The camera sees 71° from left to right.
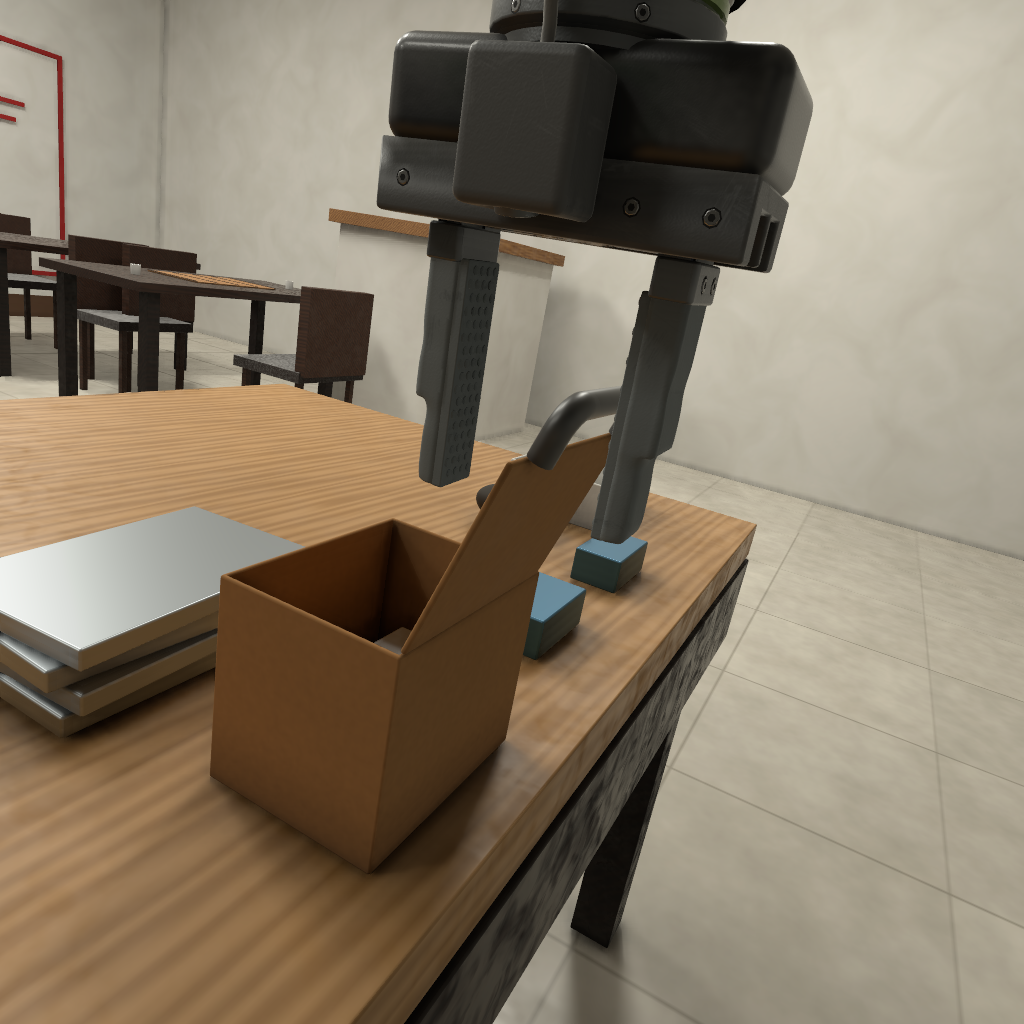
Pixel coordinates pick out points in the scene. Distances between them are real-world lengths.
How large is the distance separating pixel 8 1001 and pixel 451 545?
28.7 cm

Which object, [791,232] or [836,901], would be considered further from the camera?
[791,232]

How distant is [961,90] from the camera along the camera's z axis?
3.900m

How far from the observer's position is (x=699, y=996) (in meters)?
1.160

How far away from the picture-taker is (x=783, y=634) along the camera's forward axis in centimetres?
258.2

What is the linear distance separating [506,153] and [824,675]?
2460 mm

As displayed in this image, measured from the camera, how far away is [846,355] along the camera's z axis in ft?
14.461

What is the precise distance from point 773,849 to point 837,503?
11.552 feet

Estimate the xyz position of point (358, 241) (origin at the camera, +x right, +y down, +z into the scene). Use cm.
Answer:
(-89.9, -158.4, 422.5)

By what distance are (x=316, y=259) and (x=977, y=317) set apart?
486.8 cm

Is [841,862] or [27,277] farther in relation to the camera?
[27,277]

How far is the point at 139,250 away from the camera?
13.136ft

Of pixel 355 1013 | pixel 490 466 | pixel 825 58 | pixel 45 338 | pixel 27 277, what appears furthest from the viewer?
pixel 45 338

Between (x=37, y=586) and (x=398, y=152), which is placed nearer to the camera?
(x=398, y=152)

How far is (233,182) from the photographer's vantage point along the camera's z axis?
6.385 m

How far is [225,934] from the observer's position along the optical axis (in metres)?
0.305

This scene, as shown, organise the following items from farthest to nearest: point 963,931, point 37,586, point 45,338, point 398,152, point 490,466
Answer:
point 45,338
point 963,931
point 490,466
point 37,586
point 398,152

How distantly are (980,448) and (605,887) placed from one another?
13.315ft

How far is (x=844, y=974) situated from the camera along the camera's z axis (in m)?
1.249

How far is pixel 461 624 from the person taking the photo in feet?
1.163

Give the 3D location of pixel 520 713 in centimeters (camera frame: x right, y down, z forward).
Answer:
(0.6, 13.9, 49.9)

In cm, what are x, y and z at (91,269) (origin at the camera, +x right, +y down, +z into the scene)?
(-184.1, -106.2, 316.0)

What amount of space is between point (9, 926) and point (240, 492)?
0.566 meters
